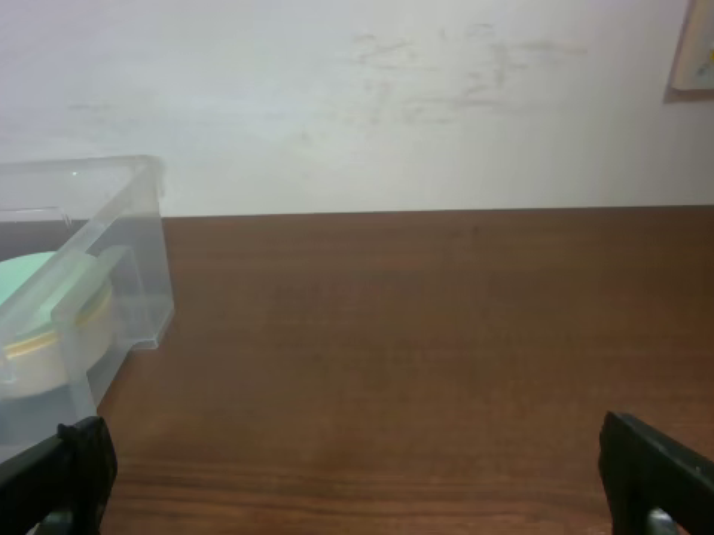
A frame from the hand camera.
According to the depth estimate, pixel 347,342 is 38.9 centimeters from the camera.
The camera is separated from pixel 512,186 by 59.8 centimeters.
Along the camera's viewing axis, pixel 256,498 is 27.2 centimeters out.
